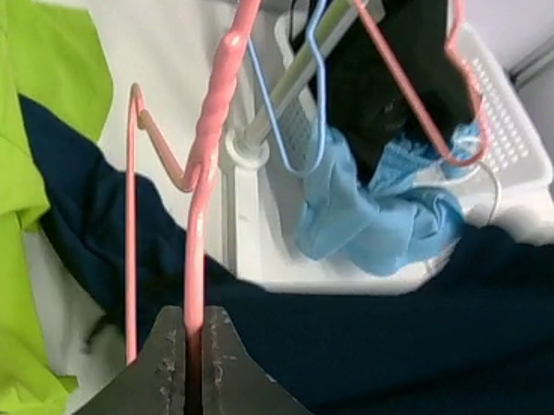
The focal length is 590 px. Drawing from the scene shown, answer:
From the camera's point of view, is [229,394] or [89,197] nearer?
[229,394]

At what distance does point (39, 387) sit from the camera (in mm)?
421

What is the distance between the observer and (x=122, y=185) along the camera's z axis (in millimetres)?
550

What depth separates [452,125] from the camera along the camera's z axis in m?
0.668

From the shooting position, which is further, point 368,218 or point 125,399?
point 368,218

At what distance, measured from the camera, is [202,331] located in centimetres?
11.9

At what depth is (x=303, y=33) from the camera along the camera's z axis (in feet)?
2.226

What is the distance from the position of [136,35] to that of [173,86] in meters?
0.080

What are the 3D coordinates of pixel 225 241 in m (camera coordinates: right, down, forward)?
(-0.057, 0.037, 0.630)

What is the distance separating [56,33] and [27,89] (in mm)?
82

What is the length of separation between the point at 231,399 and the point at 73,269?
46.2 cm

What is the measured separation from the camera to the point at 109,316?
52.1cm

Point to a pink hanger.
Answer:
(200, 170)

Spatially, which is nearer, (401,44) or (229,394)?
(229,394)

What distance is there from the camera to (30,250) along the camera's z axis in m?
0.520

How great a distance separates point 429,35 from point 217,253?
0.994 ft

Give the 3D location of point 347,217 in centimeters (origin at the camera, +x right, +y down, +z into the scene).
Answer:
(7.0, 1.1, 60.9)

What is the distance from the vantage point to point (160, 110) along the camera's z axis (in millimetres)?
669
